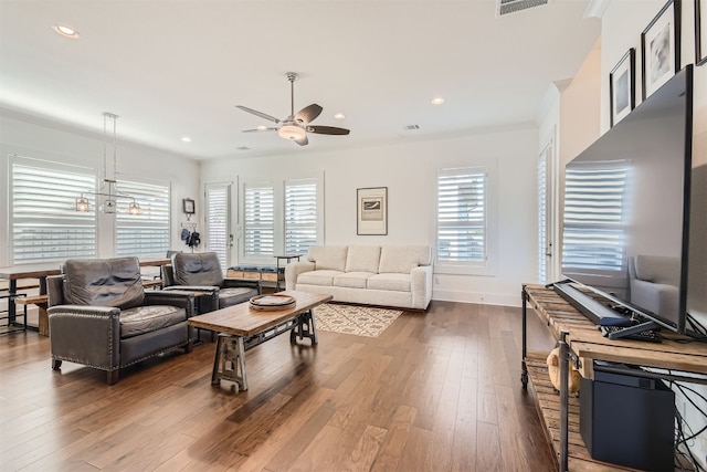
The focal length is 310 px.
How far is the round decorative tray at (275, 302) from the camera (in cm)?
273.8
